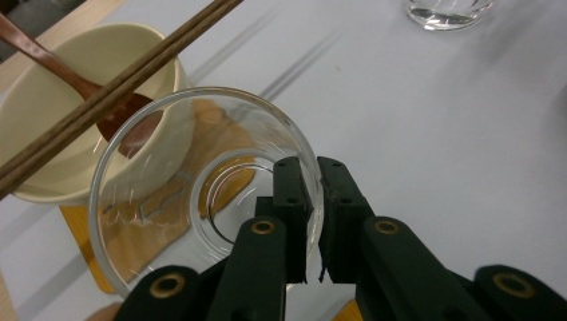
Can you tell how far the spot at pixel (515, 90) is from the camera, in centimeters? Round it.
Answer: 19 cm
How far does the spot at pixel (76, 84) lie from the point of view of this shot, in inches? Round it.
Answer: 7 in
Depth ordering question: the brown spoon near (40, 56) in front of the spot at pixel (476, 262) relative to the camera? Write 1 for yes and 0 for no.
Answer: 0
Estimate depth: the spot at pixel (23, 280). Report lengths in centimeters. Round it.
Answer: 21 cm
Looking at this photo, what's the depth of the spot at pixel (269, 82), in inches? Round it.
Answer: 9 in
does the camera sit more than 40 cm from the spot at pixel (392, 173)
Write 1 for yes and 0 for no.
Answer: 0
